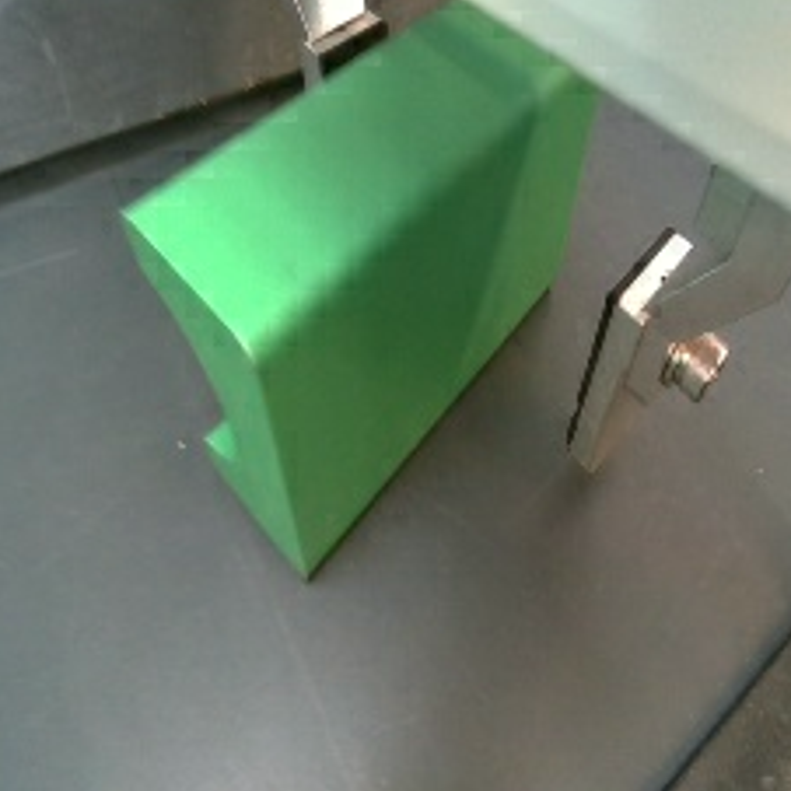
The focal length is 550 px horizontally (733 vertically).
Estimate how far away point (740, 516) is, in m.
0.135
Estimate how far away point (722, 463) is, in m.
0.142
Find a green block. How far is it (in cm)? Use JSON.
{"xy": [341, 271], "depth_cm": 8.6}
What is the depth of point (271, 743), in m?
0.108
